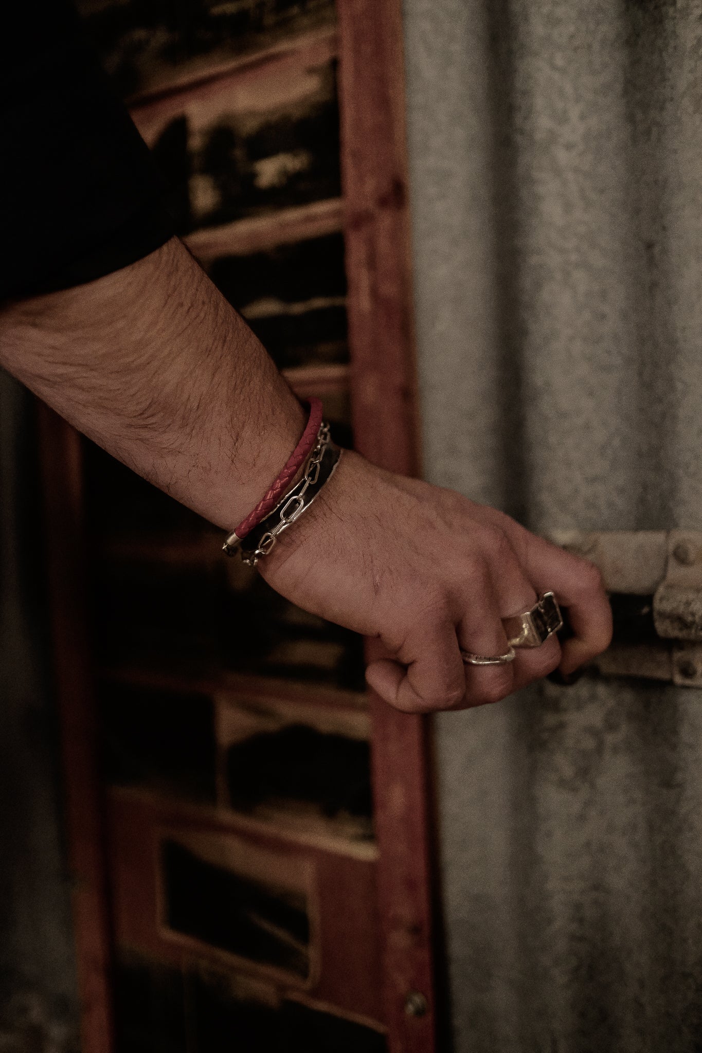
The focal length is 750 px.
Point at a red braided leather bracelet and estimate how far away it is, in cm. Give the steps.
Location: (285, 472)
Opposite edges: (241, 538), (321, 403)
Apparent size = √((321 − 241)² + (538 − 403)²) = 157 px
Real size ≈ 6.4 cm
Depth = focal length × real size ÷ apparent size = 750 × 6.4 ÷ 157 = 30.6 cm
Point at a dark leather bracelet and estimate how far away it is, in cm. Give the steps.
Location: (286, 508)
Opposite edges: (241, 557), (340, 450)
Apparent size = √((340 − 241)² + (557 − 450)²) = 146 px
Real size ≈ 6.0 cm
Depth = focal length × real size ÷ apparent size = 750 × 6.0 ÷ 146 = 30.8 cm
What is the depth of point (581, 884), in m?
0.416
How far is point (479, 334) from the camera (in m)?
0.415
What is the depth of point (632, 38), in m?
0.365
